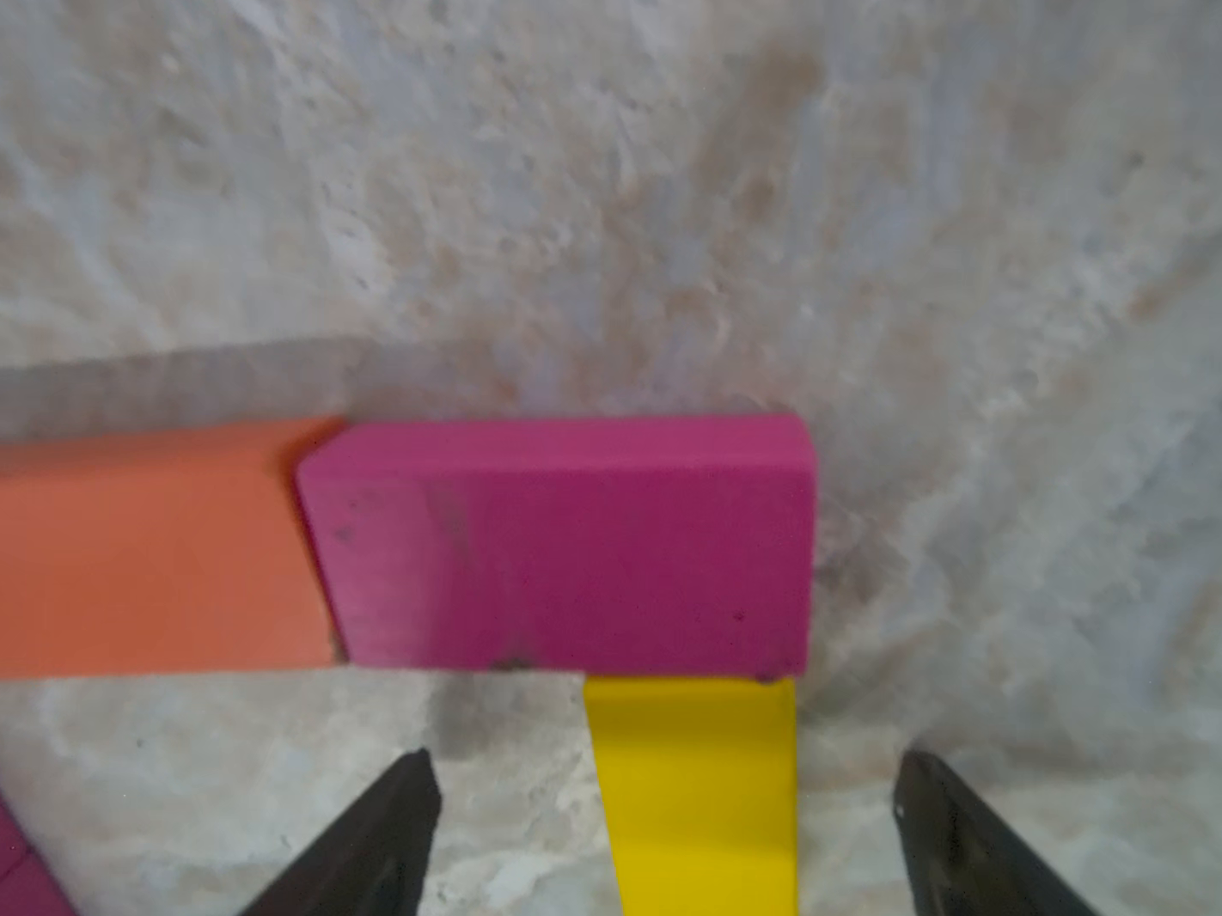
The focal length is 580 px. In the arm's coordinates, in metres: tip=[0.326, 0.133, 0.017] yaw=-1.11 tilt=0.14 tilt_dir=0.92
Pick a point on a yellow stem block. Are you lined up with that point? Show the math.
Yellow stem block: pixel (699, 816)
Spot straight below the gripper: (682, 787)
Offset right in the picture: about 0.003 m
Offset up in the picture: about -0.001 m
Picture right, in the arm's axes = (cos(yaw), sin(yaw)) = (cos(-1.11), sin(-1.11)) = (0.445, -0.896)
Picture up, in the arm's axes = (-sin(yaw), cos(yaw)) = (0.896, 0.445)
Move = offset right * picture right + offset up * picture up = 0.003 * (0.445, -0.896) + (-0.001) * (0.896, 0.445) = (0.000, -0.003) m
Goal = tip + move = (0.326, 0.133) + (0.000, -0.003) = (0.326, 0.130) m
Length of the move = sqrt(0.000^2 + (-0.003)^2) = 0.003 m
Lined up (within 0.02 m)? 0.003 < 0.02, so yes
